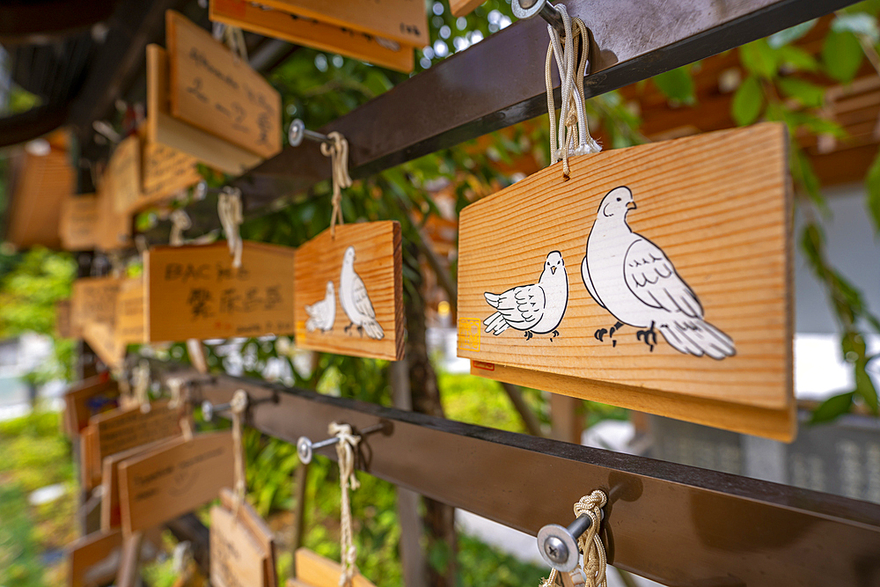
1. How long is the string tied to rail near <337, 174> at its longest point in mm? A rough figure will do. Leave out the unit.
64
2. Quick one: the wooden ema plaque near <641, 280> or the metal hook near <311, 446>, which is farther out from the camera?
metal hook
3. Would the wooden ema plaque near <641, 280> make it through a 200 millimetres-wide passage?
Yes.
